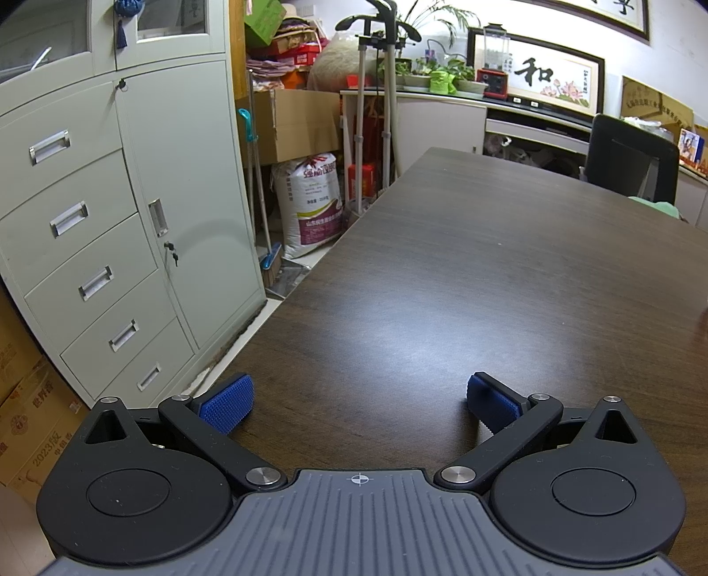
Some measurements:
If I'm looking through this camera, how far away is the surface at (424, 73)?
approximately 135.1 centimeters
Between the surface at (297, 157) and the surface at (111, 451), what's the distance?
approximately 150.5 centimeters
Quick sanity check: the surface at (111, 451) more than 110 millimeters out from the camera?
no
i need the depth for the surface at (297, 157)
approximately 137.3 centimeters
